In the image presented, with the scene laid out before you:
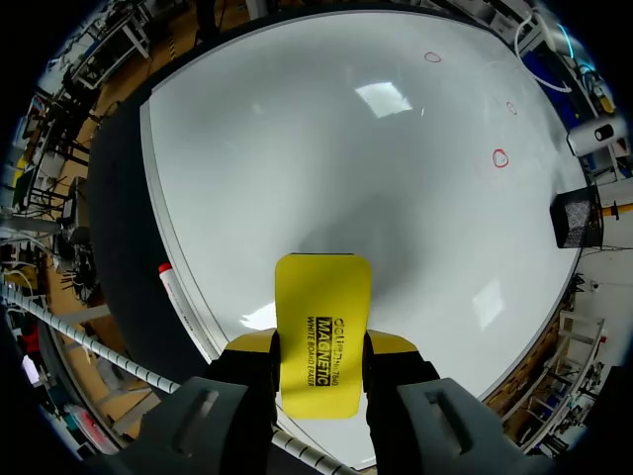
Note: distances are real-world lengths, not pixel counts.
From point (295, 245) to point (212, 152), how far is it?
0.372 ft

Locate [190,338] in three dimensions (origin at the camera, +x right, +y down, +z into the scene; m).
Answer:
(-0.119, 0.087, 0.147)

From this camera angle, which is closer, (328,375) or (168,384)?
(328,375)

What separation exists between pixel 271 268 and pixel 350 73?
0.206m

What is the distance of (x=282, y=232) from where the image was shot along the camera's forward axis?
15.4 centimetres

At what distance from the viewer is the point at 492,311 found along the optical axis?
15.6 cm

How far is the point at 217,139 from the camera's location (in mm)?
156

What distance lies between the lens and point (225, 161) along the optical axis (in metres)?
0.155

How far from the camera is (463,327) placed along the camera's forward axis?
15.5 centimetres

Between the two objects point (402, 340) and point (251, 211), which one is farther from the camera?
point (251, 211)

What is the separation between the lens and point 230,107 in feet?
0.519

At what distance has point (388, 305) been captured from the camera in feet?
0.505

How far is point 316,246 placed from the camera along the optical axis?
15.4 cm

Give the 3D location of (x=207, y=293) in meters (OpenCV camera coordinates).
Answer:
(-0.094, 0.042, 0.150)

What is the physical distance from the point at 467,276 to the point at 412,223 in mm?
77

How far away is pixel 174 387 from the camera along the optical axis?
14.2 centimetres

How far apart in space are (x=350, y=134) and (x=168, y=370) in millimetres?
296

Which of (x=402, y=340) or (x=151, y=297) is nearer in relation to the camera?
(x=402, y=340)

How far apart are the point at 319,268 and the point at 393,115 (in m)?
0.161

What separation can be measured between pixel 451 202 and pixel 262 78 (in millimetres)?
222

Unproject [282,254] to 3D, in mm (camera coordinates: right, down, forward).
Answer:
(-29, 9, 153)
